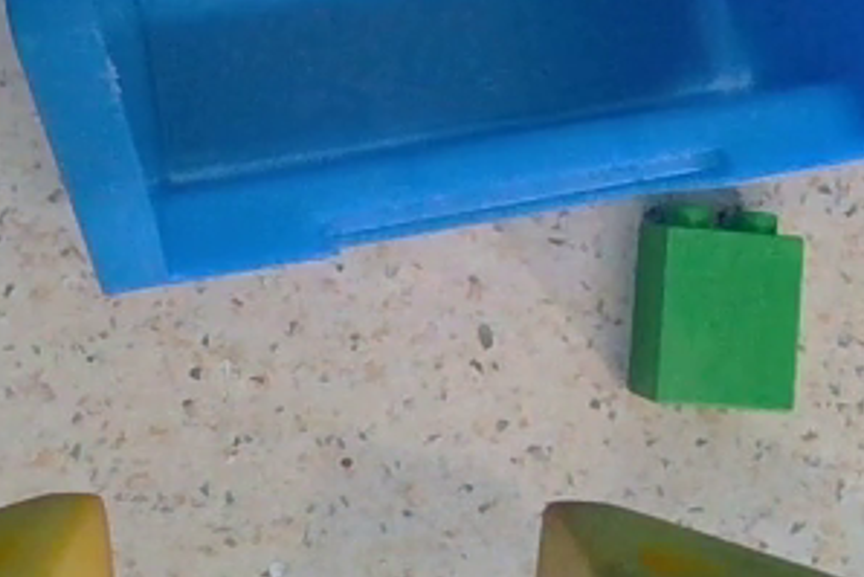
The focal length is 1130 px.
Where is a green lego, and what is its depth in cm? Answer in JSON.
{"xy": [717, 276], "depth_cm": 24.2}
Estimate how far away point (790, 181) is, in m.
0.261
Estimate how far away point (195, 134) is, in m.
0.246
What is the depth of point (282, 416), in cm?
24.7
